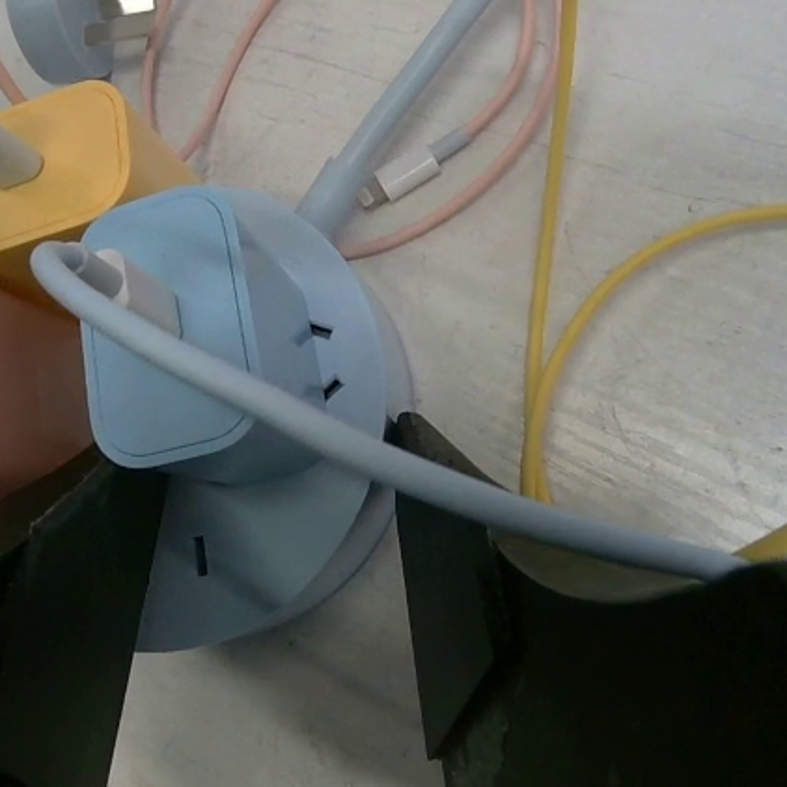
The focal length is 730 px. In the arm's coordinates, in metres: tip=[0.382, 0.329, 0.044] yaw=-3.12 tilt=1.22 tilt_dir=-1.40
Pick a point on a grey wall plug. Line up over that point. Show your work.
Grey wall plug: pixel (79, 15)
Going straight down, the gripper lands at: (279, 431)
Gap right in the image ≈ -0.063 m
Gap up in the image ≈ 0.121 m
Image right, in the arm's axes = (cos(yaw), sin(yaw)) = (cos(-3.12), sin(-3.12)) = (-1.000, -0.022)
Image up, in the arm's axes = (-sin(yaw), cos(yaw)) = (0.022, -1.000)
Move = gap right · image right + gap up · image up = -0.063 · (-1.000, -0.022) + 0.121 · (0.022, -1.000) = (0.066, -0.120) m
New position = tip + move = (0.382, 0.329) + (0.066, -0.120) = (0.448, 0.209) m
Distance to move = √(0.066² + (-0.120)²) = 0.137 m
Lined up before moving (within 0.02 m)? 0.137 ≥ 0.02, so no
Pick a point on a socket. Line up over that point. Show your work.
Socket: pixel (254, 547)
Going straight down, the gripper lands at: (279, 431)
Gap right in the image ≈ -0.003 m
Gap up in the image ≈ -0.024 m
Image right, in the arm's axes = (cos(yaw), sin(yaw)) = (cos(-3.12), sin(-3.12)) = (-1.000, -0.022)
Image up, in the arm's axes = (-sin(yaw), cos(yaw)) = (0.022, -1.000)
Move = gap right · image right + gap up · image up = -0.003 · (-1.000, -0.022) + (-0.024) · (0.022, -1.000) = (0.002, 0.024) m
New position = tip + move = (0.382, 0.329) + (0.002, 0.024) = (0.384, 0.353) m
Distance to move = √(0.002² + 0.024²) = 0.024 m
Lined up before moving (within 0.02 m)? 0.024 ≥ 0.02, so no
